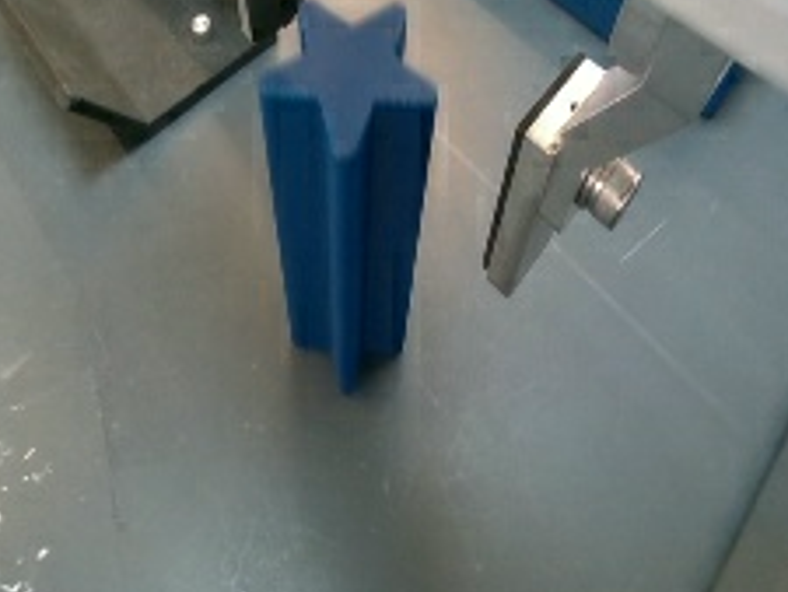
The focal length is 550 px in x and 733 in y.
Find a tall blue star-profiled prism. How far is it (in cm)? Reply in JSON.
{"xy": [348, 124], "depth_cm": 12.6}
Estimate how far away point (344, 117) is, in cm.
12.6
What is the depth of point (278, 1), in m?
0.17
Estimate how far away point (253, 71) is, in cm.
27.7
